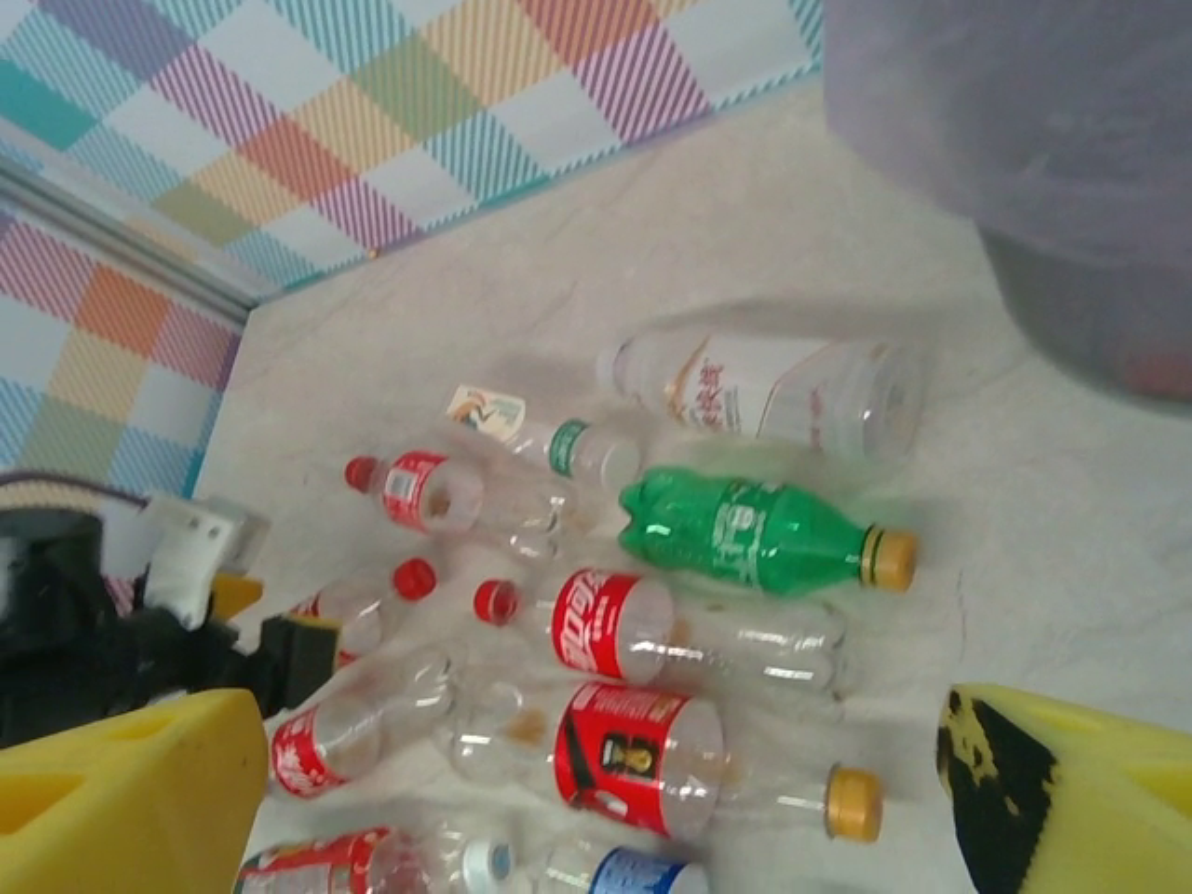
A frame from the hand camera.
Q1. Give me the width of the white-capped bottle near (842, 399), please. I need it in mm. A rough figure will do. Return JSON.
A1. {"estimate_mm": 56}

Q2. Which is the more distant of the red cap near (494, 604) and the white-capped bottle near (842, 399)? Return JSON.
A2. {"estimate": "red cap"}

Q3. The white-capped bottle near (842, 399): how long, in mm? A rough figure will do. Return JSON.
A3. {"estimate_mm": 198}

